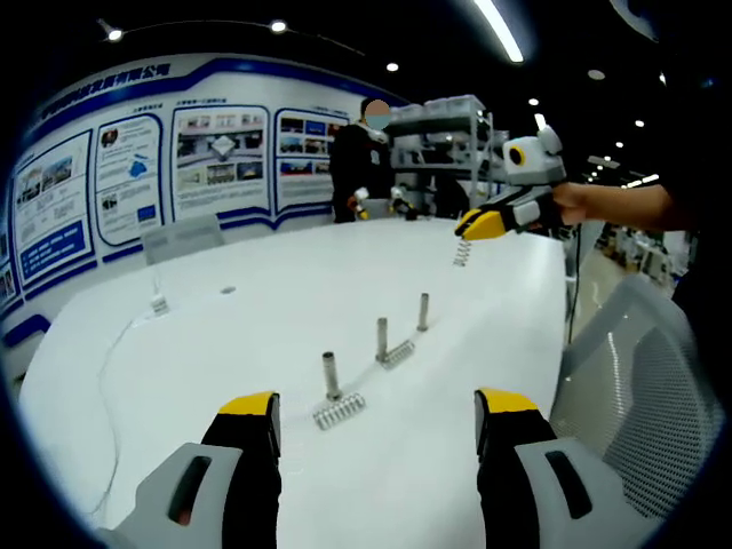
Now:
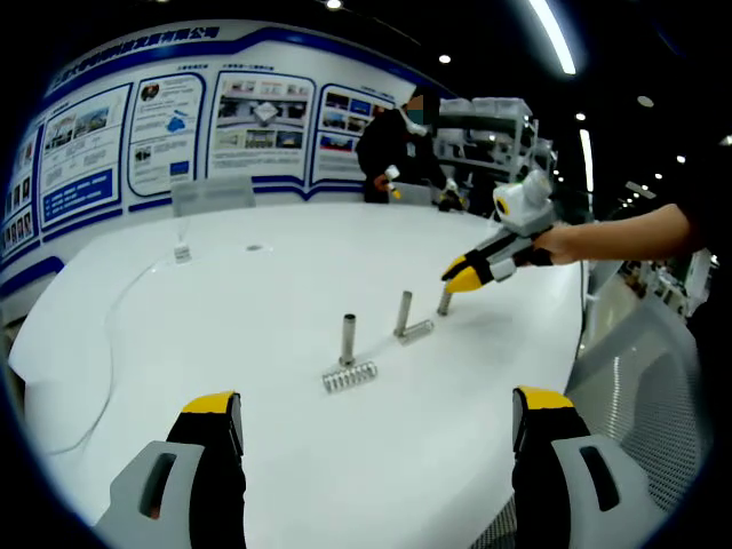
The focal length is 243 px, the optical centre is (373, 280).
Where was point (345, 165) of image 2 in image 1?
[308, 188]
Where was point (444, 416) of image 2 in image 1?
[438, 433]
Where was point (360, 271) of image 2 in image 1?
[335, 299]
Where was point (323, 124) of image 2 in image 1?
[280, 150]
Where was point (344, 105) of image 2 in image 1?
[299, 128]
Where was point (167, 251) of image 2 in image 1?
[145, 304]
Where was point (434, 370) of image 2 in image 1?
[421, 389]
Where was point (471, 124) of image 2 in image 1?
[427, 128]
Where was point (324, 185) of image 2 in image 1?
[289, 212]
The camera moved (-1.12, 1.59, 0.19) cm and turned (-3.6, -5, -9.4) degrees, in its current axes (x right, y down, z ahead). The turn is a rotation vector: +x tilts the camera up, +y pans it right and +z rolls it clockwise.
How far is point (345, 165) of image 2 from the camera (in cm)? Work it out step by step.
In image 1: (308, 188)
Lens distortion: too large to triangulate
Depth by eye: about 237.1 cm
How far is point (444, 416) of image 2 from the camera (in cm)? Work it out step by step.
In image 1: (438, 433)
Lens distortion: too large to triangulate
Depth by eye: about 18.8 cm
